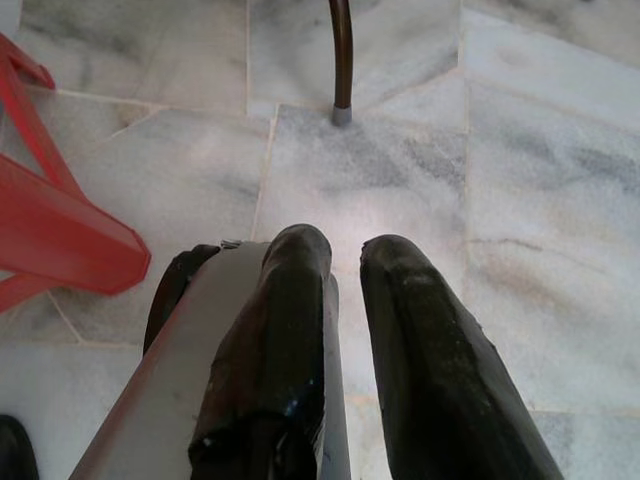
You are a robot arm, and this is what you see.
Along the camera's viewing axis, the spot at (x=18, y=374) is 463 millimetres out.
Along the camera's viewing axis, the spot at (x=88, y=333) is 479 millimetres out.
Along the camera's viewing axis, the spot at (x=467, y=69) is 617 millimetres out.
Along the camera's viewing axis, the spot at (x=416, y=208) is 553 millimetres out.
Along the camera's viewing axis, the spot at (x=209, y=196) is 535 millimetres out.
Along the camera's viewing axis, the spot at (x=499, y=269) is 542 millimetres out.
